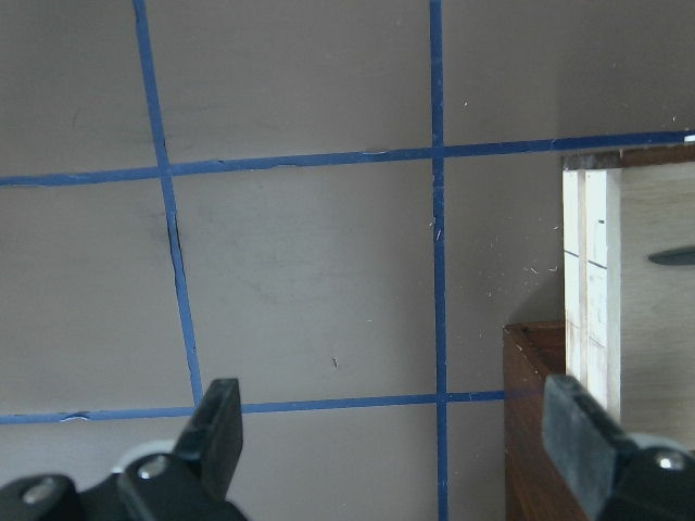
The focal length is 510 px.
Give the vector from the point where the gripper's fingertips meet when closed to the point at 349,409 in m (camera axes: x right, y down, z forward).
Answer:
(-0.018, 0.109, 0.340)

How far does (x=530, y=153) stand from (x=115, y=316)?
1.325 feet

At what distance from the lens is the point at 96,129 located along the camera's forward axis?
433 millimetres

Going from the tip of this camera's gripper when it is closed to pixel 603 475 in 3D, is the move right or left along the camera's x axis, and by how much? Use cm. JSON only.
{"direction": "right", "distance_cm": 4.2}

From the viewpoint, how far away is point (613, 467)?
0.350ft

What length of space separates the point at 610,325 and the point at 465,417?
24.1 centimetres

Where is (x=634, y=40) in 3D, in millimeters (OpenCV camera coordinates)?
(228, -179, 413)

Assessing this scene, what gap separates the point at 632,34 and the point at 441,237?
0.740 feet

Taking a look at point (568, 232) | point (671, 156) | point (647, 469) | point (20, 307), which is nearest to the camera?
point (647, 469)

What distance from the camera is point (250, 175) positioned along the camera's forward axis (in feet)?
1.450

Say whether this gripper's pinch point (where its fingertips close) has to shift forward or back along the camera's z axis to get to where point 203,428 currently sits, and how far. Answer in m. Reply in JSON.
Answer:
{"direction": "back", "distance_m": 0.045}

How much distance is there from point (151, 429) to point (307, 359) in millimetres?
175

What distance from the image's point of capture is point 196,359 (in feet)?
1.596

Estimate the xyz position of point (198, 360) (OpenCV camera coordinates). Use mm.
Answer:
(-151, 97, 487)

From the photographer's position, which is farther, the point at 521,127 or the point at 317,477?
the point at 317,477

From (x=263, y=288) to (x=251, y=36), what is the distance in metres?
0.215

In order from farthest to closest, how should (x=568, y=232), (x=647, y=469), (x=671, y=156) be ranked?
(x=568, y=232), (x=671, y=156), (x=647, y=469)

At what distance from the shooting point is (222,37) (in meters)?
0.414

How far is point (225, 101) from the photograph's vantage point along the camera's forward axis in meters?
0.426

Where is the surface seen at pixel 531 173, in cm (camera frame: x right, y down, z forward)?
(15.2, -7.5, 44.1)

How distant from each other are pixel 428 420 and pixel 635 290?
242 mm

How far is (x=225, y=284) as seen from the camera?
467mm

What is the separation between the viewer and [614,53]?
1.366 feet

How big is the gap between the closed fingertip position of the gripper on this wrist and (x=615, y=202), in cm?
19.2

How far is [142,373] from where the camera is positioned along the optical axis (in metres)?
0.491

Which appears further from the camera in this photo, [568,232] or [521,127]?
[521,127]

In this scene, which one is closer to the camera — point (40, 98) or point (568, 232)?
point (568, 232)
